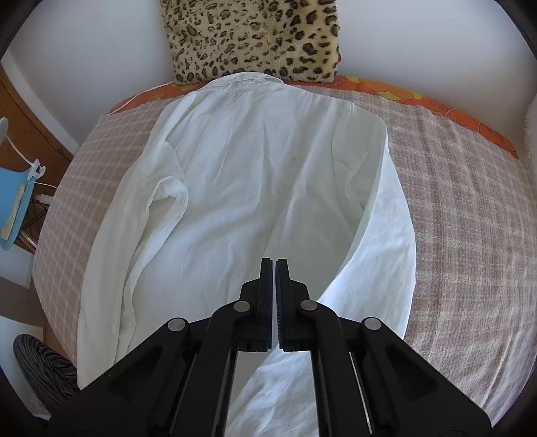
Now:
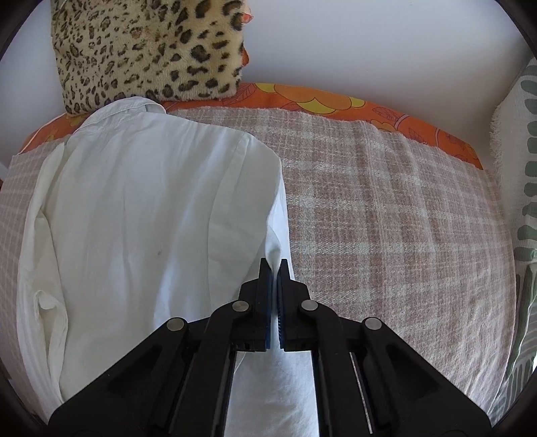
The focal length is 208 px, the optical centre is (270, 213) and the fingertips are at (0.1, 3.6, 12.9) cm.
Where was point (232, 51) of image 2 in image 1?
[332, 50]
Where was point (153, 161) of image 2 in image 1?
[286, 109]
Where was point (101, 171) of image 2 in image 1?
[239, 112]
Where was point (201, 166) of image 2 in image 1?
[321, 118]
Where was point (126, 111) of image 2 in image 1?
[250, 80]
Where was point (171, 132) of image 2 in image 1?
[294, 95]
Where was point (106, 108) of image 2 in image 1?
[230, 76]
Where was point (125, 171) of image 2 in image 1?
[263, 112]
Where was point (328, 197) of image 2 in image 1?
[401, 144]
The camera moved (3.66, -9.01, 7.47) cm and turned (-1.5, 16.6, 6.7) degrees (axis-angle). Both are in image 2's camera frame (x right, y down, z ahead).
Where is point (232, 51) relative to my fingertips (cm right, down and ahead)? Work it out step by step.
Same point in image 1: (332, 50)
Lens distortion: too large to triangulate
Estimated depth ~ 18.9 cm
Right of the camera ~ -4.5 cm
Down from the camera ~ -19.2 cm
Offset = (right, down, depth) - fingertips = (-4.5, -19.2, 18.9) - (0.1, 3.6, 12.9) = (-4.6, -22.8, 6.0) cm
Is that point where the fingertips would close? no
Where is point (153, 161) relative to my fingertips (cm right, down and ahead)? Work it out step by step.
Same point in image 1: (286, 109)
Lens distortion: too large to triangulate
Estimated depth ~ 14.7 cm
Right of the camera ~ -9.5 cm
Down from the camera ~ -4.2 cm
Offset = (right, down, depth) - fingertips = (-9.5, -4.2, 14.7) - (0.1, 3.6, 12.9) = (-9.6, -7.8, 1.8) cm
Is that point where the fingertips would close? no
